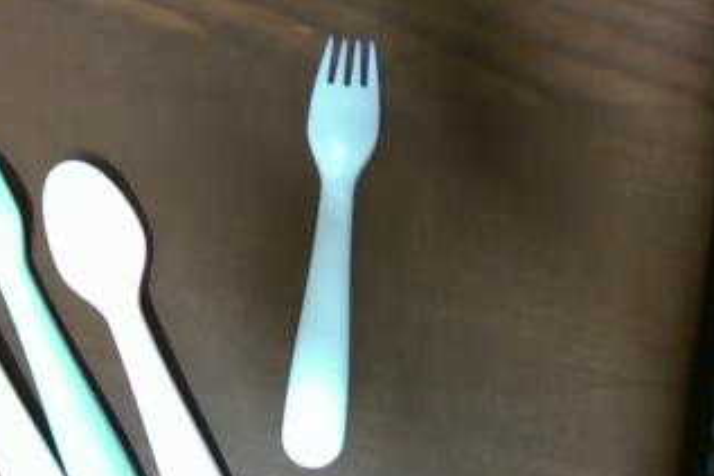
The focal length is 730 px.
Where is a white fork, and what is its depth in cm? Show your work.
Position in the image: (345, 104)
Endpoints: (314, 468), (349, 57)
Apparent size = √((349 - 314)² + (468 - 57)²) = 412 px
True size ≈ 15.4 cm
Depth = focal length · true size / apparent size = 730 · 15.4 / 412 = 27.3 cm
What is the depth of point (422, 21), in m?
0.28
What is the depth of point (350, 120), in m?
0.27
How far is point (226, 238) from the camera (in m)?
0.27
